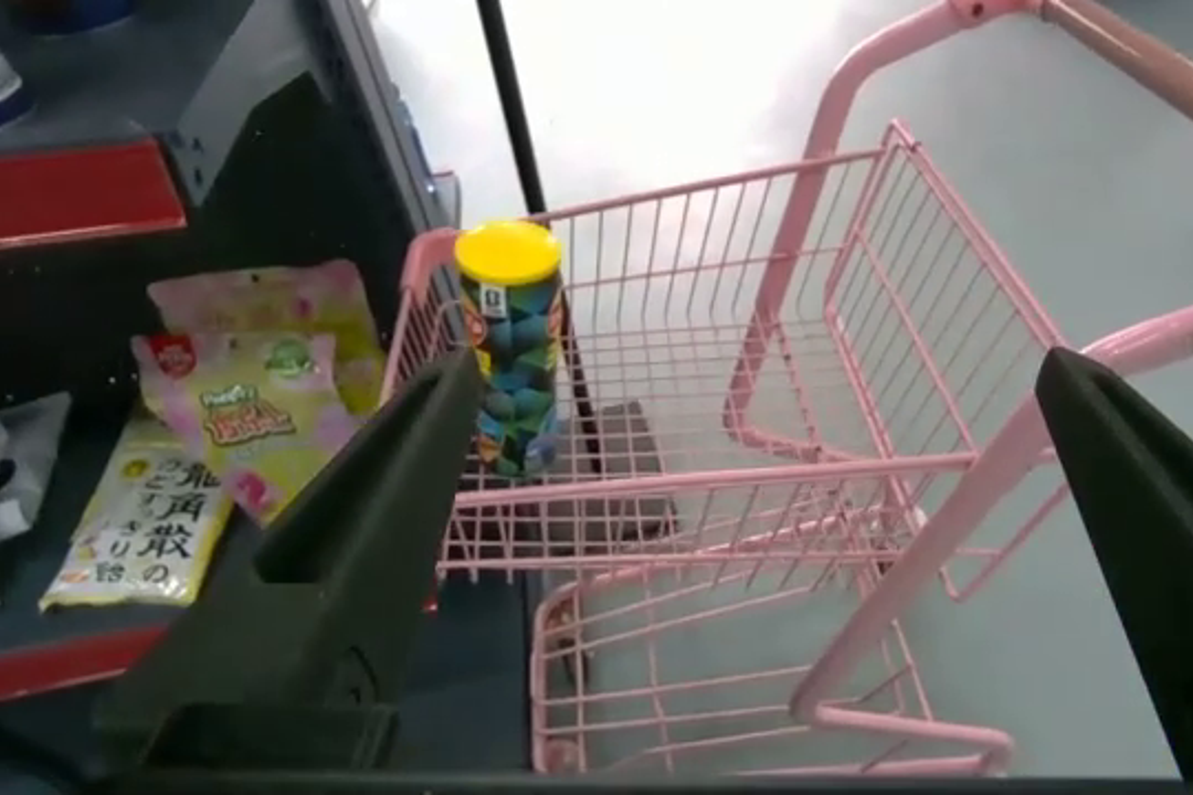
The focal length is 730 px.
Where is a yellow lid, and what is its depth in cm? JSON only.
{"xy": [509, 250], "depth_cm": 47.6}
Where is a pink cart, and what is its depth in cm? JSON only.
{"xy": [750, 628], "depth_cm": 111.2}
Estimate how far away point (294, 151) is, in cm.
64.7
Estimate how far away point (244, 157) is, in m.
0.65
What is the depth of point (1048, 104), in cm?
238.7
